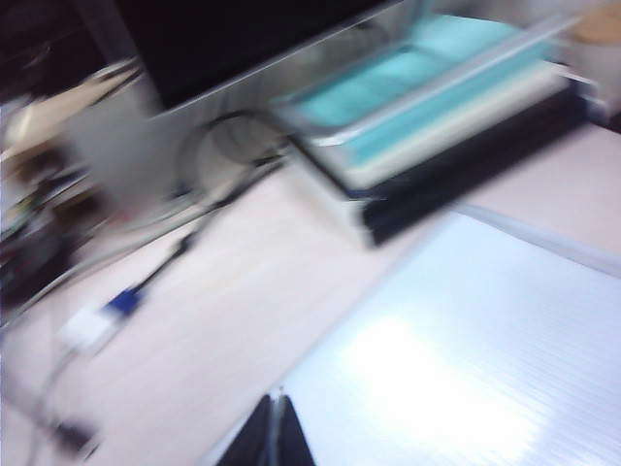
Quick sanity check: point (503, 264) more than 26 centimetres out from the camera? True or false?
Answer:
true
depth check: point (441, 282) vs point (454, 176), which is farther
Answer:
point (454, 176)
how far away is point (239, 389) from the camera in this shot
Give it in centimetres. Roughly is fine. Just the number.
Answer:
36
